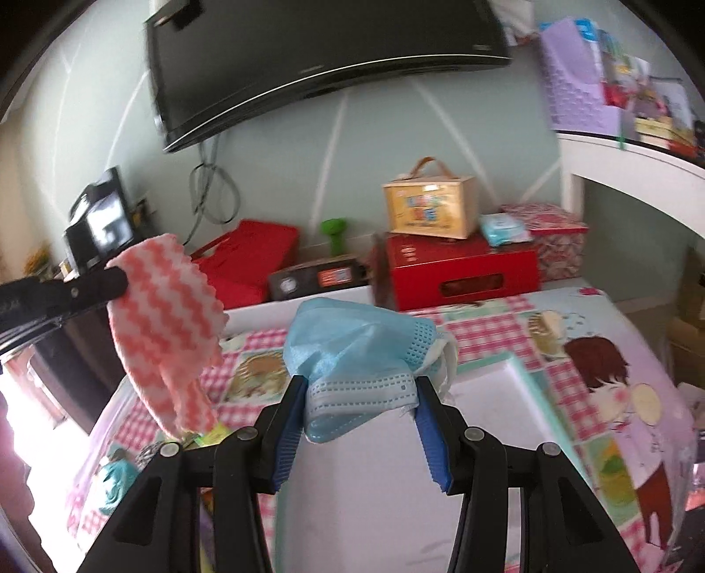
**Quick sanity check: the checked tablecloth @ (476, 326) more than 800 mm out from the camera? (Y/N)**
N.

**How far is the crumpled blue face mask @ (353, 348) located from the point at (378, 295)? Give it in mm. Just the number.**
443

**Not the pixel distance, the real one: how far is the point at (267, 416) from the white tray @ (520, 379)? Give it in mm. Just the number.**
306

